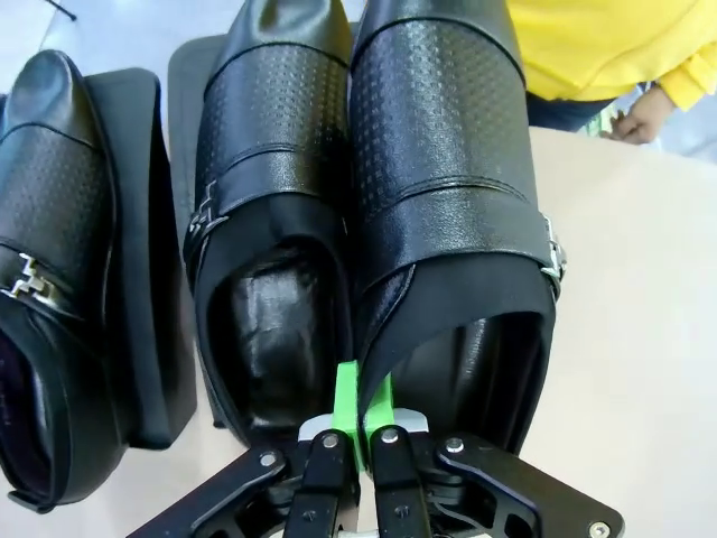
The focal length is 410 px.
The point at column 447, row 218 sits 111 mm from the camera.
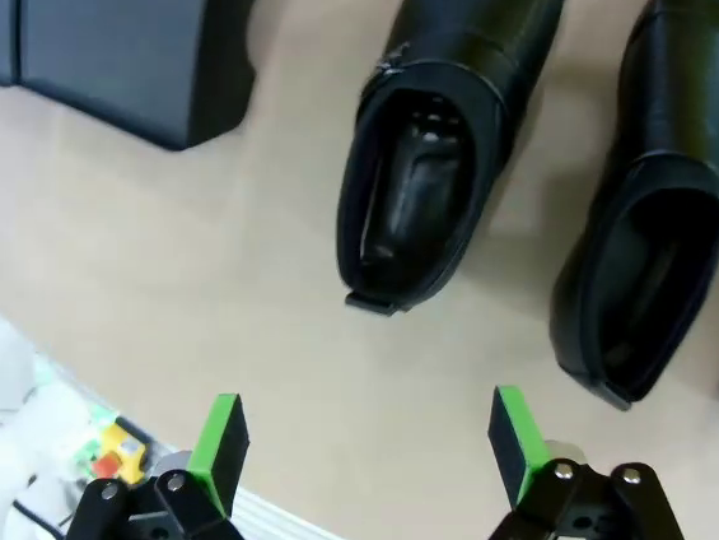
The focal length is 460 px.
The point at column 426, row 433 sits 344 mm from the camera.
